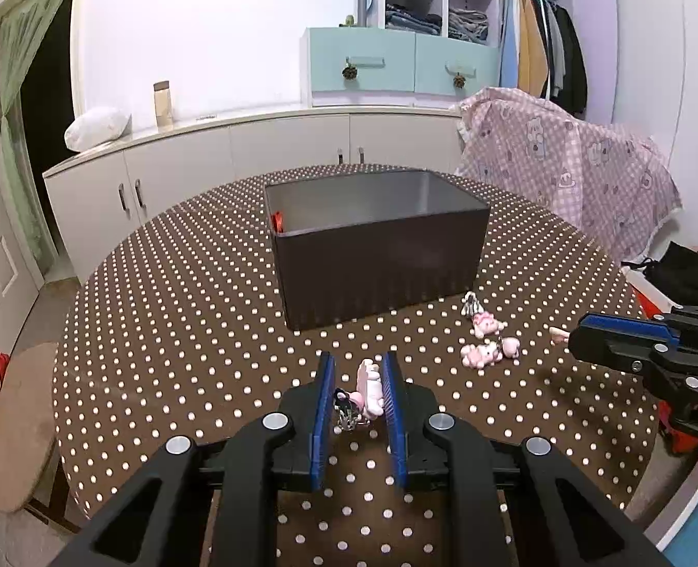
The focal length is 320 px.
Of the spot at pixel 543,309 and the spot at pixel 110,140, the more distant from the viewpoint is the spot at pixel 110,140.
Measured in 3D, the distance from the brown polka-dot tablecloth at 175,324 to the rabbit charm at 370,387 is 0.148 m.
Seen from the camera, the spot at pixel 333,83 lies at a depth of 0.906 m.
